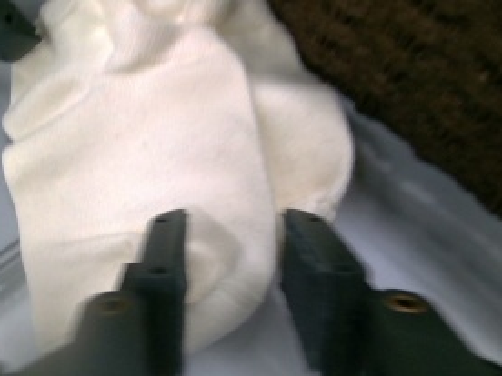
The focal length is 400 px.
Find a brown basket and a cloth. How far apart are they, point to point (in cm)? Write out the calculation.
Brown basket: at (466, 69), depth ≈ 11.0 cm
Cloth: at (171, 113), depth ≈ 11.0 cm
Gap in the image plane ≈ 8.4 cm
Depth gap = 11.0 - 11.0 = 0.0 cm
Distance = √(gap in the image plane² + depth gap²) = √(8.4² + 0.0²) = 8.4 cm
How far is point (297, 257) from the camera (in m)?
0.08
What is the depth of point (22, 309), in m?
0.12
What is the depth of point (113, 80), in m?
0.11
